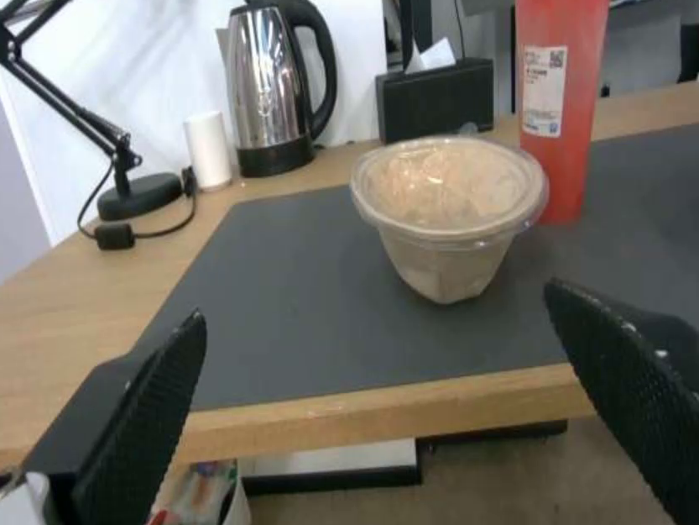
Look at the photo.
- Which is nearer to us in this shot, the spot at pixel (456, 280) or the spot at pixel (554, 175)?
- the spot at pixel (456, 280)
- Checking: how far is the spot at pixel (109, 84) from my camera right now? No need to be exact. Say it as you would aloud.
- eighty-six centimetres
- the depth at the spot at pixel (38, 213)? No need to be exact. Say it as you would aloud.
- ninety-five centimetres
